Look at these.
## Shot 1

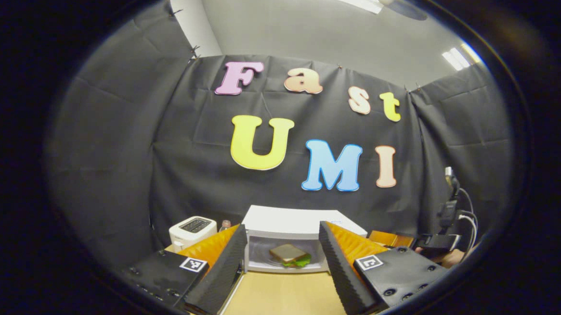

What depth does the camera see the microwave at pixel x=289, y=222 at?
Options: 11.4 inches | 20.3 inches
20.3 inches
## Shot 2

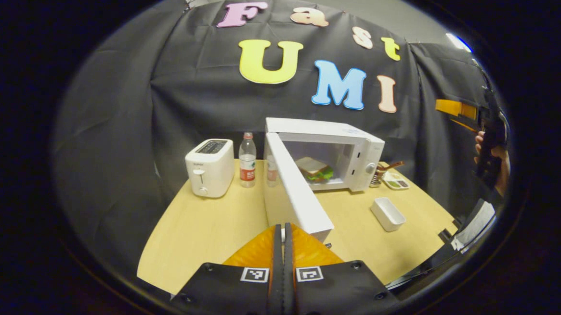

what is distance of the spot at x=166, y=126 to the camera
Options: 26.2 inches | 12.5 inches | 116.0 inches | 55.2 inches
26.2 inches
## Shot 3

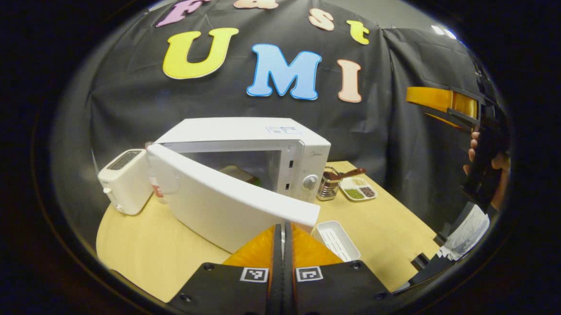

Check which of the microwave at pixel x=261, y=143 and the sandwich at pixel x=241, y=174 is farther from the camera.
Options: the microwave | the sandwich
the sandwich
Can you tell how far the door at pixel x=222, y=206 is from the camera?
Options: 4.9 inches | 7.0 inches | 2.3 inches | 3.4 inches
7.0 inches
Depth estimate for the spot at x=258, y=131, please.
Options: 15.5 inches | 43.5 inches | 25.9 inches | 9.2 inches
15.5 inches
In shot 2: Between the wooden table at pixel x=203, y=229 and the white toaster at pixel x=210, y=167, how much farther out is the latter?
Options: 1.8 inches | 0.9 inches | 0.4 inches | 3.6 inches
3.6 inches
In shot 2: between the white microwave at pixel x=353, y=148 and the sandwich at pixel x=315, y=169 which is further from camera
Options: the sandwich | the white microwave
the sandwich
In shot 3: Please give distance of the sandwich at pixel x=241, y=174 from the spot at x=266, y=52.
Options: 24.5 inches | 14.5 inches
24.5 inches
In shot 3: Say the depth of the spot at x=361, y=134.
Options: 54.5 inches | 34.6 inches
34.6 inches
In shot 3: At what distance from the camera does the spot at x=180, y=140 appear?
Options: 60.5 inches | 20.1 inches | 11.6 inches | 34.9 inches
11.6 inches
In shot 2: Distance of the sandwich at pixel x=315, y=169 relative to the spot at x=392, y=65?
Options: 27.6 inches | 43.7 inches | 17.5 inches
43.7 inches
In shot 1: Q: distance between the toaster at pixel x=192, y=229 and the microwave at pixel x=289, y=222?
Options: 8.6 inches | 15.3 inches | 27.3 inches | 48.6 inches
15.3 inches
